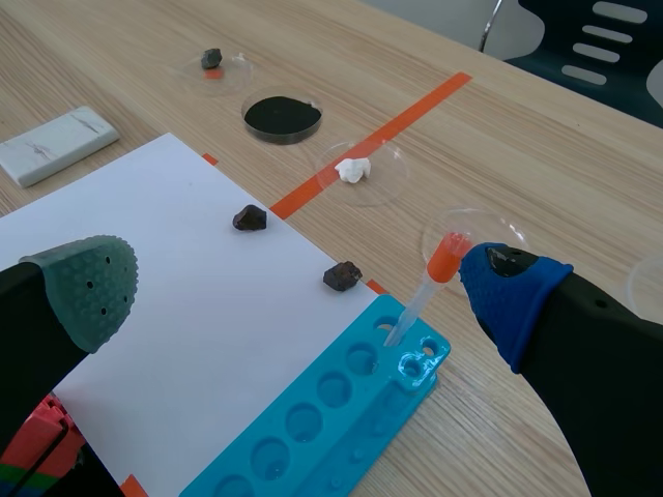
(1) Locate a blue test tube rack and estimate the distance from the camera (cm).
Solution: (320, 424), 24 cm
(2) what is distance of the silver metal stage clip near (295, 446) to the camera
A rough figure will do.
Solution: I'd need a view that shows the silver metal stage clip, and this one doesn't.
